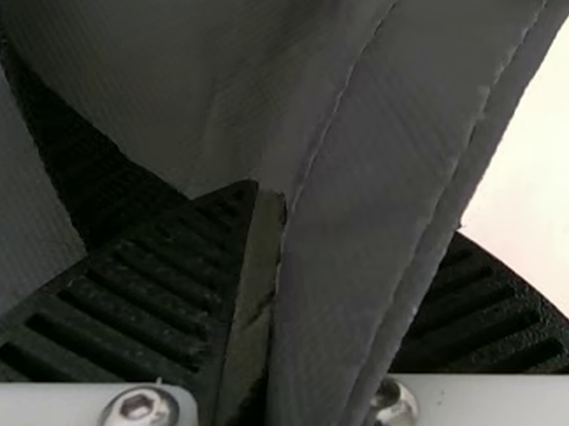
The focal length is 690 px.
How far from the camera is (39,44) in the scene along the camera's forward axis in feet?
0.774

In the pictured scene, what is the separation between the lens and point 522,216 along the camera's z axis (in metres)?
0.373

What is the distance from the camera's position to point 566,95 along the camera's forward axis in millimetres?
396

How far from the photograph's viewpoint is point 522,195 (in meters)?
0.375

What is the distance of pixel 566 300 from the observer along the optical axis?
0.376 m

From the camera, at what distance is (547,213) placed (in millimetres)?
379

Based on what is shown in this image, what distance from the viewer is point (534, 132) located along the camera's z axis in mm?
385
